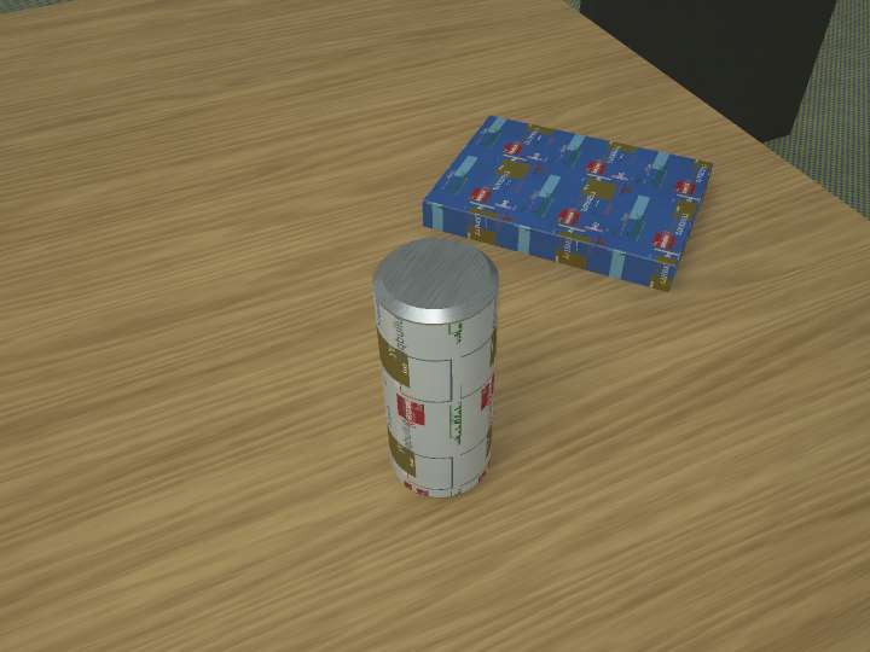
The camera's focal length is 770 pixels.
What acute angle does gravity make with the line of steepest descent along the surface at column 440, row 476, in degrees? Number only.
0
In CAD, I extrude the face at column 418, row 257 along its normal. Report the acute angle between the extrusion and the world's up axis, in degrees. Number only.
0
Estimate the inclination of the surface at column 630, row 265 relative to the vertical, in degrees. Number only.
0
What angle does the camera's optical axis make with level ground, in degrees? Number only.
45
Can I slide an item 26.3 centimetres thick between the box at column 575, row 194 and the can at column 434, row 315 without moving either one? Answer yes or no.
No
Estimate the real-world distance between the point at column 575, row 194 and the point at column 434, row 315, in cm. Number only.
27.2
